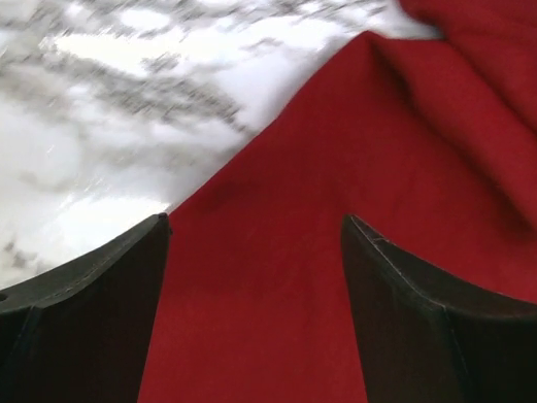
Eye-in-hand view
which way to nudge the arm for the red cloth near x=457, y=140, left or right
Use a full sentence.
With the gripper as reference, the red cloth sits to the right.
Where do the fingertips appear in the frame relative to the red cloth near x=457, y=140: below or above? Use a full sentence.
In the frame, the fingertips are below the red cloth near x=457, y=140.
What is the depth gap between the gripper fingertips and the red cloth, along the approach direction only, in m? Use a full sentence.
Looking down the gripper's axis, the fingertips are behind the red cloth by 0.068 m.
